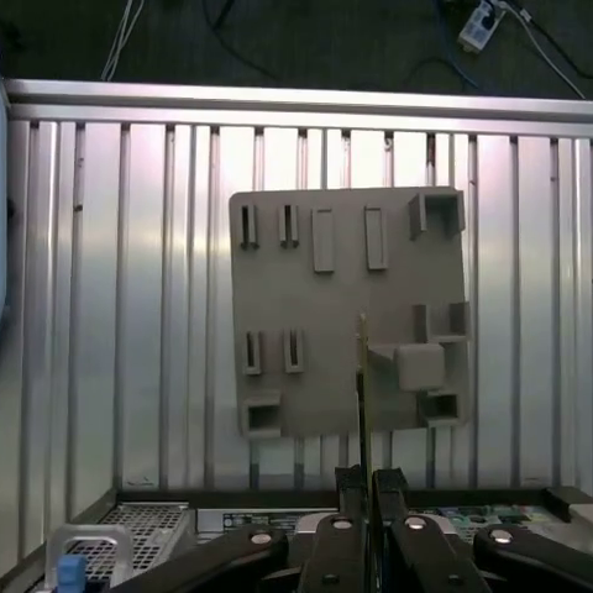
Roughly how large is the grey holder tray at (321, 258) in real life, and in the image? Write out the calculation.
Physical span ≈ 21.2 cm
Opposite edges: (346, 191), (355, 429)
Span in the image = √((355 − 346)² + (429 − 191)²) = 238 px
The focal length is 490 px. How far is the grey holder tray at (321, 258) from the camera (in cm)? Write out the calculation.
Depth = focal length × physical span / span in the image = 490 × 21.2 / 238 = 43.6 cm
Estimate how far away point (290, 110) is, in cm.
45.0
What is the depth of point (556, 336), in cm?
45.3
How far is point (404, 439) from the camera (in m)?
0.441
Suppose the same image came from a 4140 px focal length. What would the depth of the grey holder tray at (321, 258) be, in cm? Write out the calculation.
Depth = focal length × physical span / span in the image = 4140 × 21.2 / 238 = 368.8 cm
